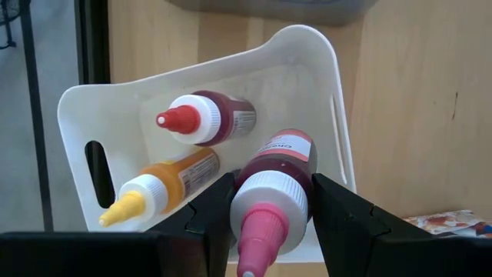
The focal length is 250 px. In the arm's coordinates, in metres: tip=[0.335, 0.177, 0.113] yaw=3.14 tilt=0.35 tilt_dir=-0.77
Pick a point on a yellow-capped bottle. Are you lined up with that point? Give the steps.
Yellow-capped bottle: at (161, 188)
Spot straight below the gripper: (271, 184)
Offset right in the picture ≈ -0.074 m
Offset up in the picture ≈ -0.015 m
Picture right, in the arm's axes = (cos(yaw), sin(yaw)) = (cos(3.14), sin(3.14)) = (-1.000, 0.002)
Picture up, in the arm's axes = (-sin(yaw), cos(yaw)) = (-0.002, -1.000)
Move = offset right × picture right + offset up × picture up = -0.074 × (-1.000, 0.002) + (-0.015) × (-0.002, -1.000) = (0.074, 0.015) m
New position = tip + move = (0.335, 0.177) + (0.074, 0.015) = (0.409, 0.192) m
Distance to move = √(0.074² + 0.015²) = 0.076 m
Lined up (within 0.02 m)? 0.076 ≥ 0.02, so no
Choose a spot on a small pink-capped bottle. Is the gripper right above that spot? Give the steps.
Small pink-capped bottle: at (274, 195)
Spot straight below the gripper: (271, 184)
Offset right in the picture ≈ 0.006 m
Offset up in the picture ≈ 0.004 m
Picture right, in the arm's axes = (cos(yaw), sin(yaw)) = (cos(3.14), sin(3.14)) = (-1.000, 0.002)
Picture up, in the arm's axes = (-sin(yaw), cos(yaw)) = (-0.002, -1.000)
Move = offset right × picture right + offset up × picture up = 0.006 × (-1.000, 0.002) + 0.004 × (-0.002, -1.000) = (-0.006, -0.004) m
New position = tip + move = (0.335, 0.177) + (-0.006, -0.004) = (0.329, 0.173) m
Distance to move = √((-0.006)² + (-0.004)²) = 0.007 m
Lined up (within 0.02 m)? 0.007 < 0.02, so yes
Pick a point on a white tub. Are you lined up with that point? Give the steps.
White tub: at (84, 108)
Spot straight below the gripper: (271, 184)
Offset right in the picture ≈ -0.150 m
Offset up in the picture ≈ 0.036 m
Picture right, in the arm's axes = (cos(yaw), sin(yaw)) = (cos(3.14), sin(3.14)) = (-1.000, 0.002)
Picture up, in the arm's axes = (-sin(yaw), cos(yaw)) = (-0.002, -1.000)
Move = offset right × picture right + offset up × picture up = -0.150 × (-1.000, 0.002) + 0.036 × (-0.002, -1.000) = (0.150, -0.036) m
New position = tip + move = (0.335, 0.177) + (0.150, -0.036) = (0.485, 0.141) m
Distance to move = √(0.150² + (-0.036)²) = 0.154 m
Lined up (within 0.02 m)? 0.154 ≥ 0.02, so no
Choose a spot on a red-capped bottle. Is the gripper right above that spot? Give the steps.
Red-capped bottle: at (205, 119)
Spot straight below the gripper: (271, 184)
Offset right in the picture ≈ -0.038 m
Offset up in the picture ≈ 0.028 m
Picture right, in the arm's axes = (cos(yaw), sin(yaw)) = (cos(3.14), sin(3.14)) = (-1.000, 0.002)
Picture up, in the arm's axes = (-sin(yaw), cos(yaw)) = (-0.002, -1.000)
Move = offset right × picture right + offset up × picture up = -0.038 × (-1.000, 0.002) + 0.028 × (-0.002, -1.000) = (0.038, -0.028) m
New position = tip + move = (0.335, 0.177) + (0.038, -0.028) = (0.373, 0.149) m
Distance to move = √(0.038² + (-0.028)²) = 0.047 m
Lined up (within 0.02 m)? 0.047 ≥ 0.02, so no
